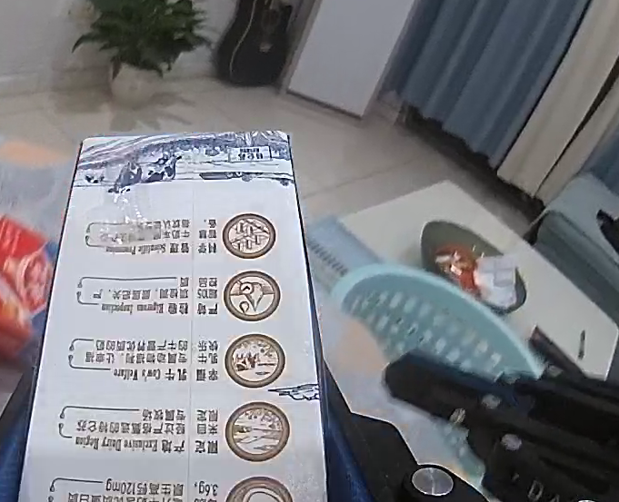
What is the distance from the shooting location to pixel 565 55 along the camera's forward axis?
242.2 cm

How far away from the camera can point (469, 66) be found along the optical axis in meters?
2.735

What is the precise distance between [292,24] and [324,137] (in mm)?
638

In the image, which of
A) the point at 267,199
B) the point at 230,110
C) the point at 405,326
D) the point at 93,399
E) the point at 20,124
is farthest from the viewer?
the point at 230,110

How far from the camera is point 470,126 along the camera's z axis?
282.5cm

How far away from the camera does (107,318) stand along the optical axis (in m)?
0.097

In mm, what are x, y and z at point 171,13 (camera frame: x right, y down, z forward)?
(-458, -845, 1808)

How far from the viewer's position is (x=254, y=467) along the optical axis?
8.5 centimetres

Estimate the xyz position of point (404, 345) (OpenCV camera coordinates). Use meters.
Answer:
(0.110, 0.106, 0.627)

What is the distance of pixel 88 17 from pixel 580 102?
87.77 inches

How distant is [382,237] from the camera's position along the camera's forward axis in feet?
3.812

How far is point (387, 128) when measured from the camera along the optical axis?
2978mm

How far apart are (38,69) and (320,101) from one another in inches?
56.71

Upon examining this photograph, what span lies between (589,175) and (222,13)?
1890mm

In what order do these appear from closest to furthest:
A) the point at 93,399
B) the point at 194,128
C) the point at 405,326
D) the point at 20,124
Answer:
the point at 93,399 < the point at 405,326 < the point at 20,124 < the point at 194,128

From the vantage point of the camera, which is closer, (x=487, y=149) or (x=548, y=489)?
(x=548, y=489)

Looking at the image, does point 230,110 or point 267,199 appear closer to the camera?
point 267,199

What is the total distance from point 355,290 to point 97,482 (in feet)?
1.545

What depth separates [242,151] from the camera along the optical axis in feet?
0.413

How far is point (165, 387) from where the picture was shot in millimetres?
90

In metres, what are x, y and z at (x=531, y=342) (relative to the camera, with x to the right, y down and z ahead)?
(0.460, 0.183, 1.071)

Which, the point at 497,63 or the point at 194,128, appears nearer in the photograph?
the point at 194,128
